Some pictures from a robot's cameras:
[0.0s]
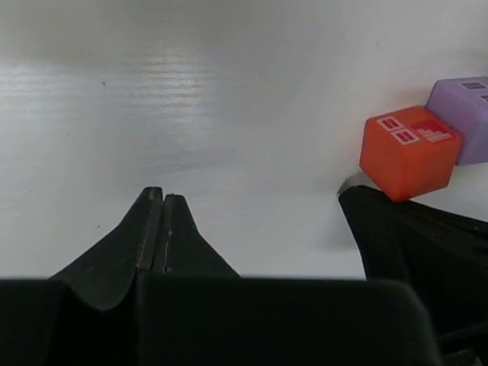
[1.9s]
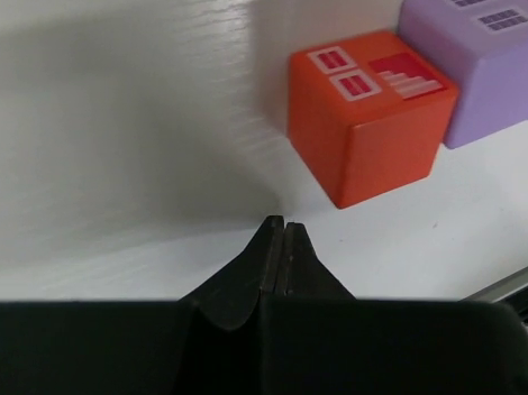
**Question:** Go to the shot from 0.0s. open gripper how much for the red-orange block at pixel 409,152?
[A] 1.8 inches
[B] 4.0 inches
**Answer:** [A] 1.8 inches

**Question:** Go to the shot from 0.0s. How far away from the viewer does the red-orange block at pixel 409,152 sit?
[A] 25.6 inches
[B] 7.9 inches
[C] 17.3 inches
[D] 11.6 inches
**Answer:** [B] 7.9 inches

